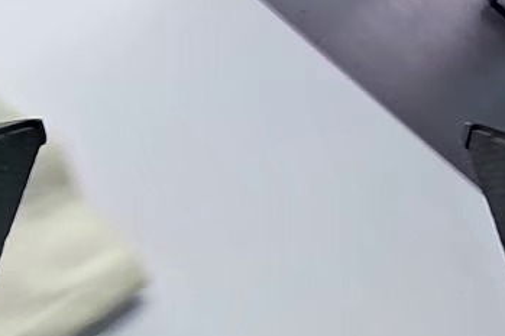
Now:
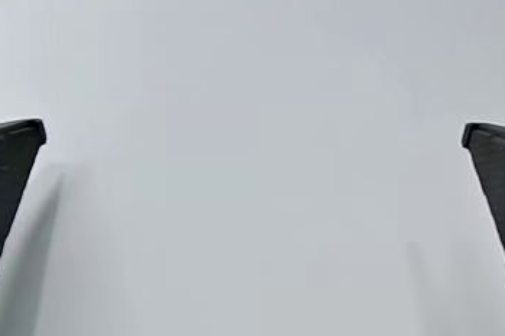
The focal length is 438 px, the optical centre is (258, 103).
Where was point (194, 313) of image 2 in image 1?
out of view
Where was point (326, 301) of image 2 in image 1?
out of view
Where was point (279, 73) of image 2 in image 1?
out of view
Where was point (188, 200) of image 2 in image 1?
out of view
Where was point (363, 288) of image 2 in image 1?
out of view
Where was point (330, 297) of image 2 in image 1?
out of view
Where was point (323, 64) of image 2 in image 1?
out of view
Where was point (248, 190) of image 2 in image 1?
out of view
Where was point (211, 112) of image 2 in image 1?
out of view
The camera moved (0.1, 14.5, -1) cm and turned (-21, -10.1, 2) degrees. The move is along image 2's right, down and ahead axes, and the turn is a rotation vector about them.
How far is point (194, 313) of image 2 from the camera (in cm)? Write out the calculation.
Same point in image 1: out of view, so can't triangulate
Estimated depth ≈ 11.1 cm
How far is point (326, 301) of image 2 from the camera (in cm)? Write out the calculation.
Same point in image 1: out of view, so can't triangulate
Estimated depth ≈ 12.2 cm
